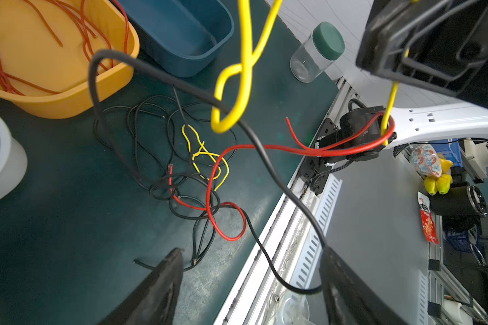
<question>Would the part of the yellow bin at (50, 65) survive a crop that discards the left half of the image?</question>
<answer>No</answer>
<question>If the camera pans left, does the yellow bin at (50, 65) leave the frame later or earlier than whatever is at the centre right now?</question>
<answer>Later</answer>
